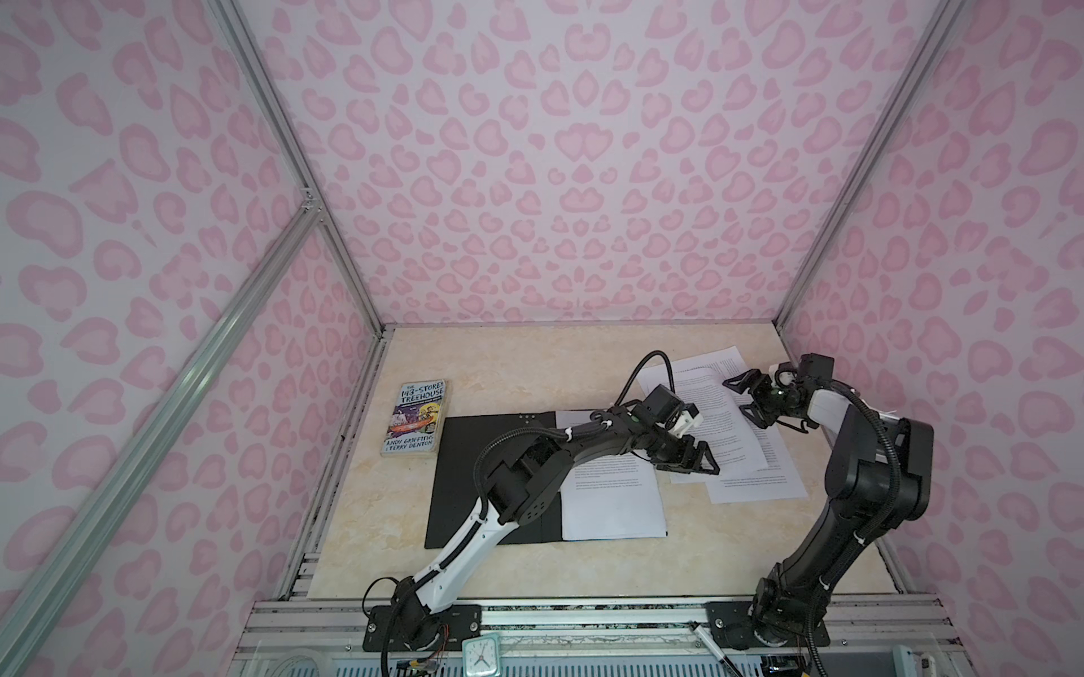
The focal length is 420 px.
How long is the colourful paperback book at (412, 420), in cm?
20.4
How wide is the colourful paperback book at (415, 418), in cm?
13.6
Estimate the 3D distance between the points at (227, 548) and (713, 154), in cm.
119.6
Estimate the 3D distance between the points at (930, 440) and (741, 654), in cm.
47.3
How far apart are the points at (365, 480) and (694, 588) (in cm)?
71.8
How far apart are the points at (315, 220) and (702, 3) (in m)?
0.852
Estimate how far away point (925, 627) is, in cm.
74.7
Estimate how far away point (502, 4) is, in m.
0.725
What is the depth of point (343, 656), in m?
0.723
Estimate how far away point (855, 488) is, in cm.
52.0
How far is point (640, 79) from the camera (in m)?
0.810
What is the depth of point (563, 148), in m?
0.905
